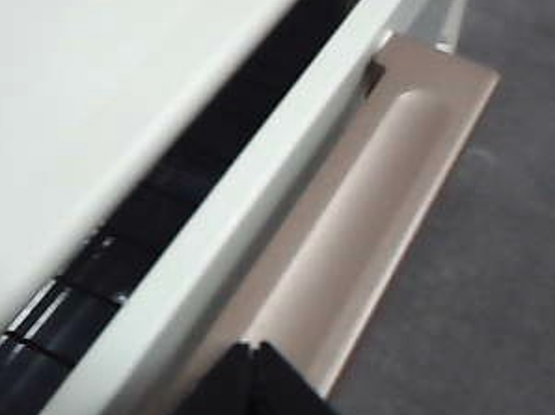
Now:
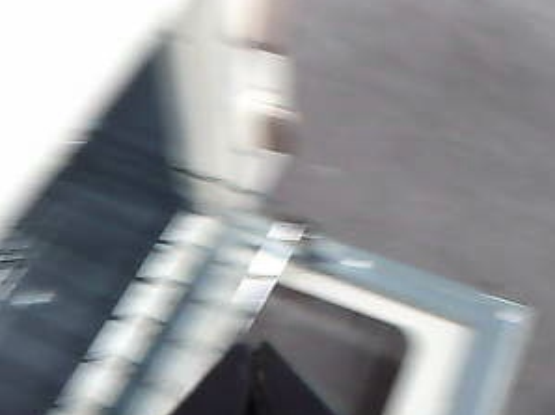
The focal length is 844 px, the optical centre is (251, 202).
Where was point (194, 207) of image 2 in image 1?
hidden
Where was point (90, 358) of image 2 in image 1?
hidden
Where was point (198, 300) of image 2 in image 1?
hidden
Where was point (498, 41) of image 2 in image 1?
out of view
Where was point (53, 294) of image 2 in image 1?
hidden
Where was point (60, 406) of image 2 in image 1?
out of view
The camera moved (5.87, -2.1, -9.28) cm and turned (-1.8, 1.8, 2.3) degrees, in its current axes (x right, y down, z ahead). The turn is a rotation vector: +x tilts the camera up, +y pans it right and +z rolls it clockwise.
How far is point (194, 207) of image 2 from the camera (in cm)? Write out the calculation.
Same point in image 1: hidden, so can't triangulate
Depth: about 45.0 cm
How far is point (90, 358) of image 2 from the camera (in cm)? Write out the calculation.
Same point in image 1: hidden, so can't triangulate
Depth: about 42.2 cm
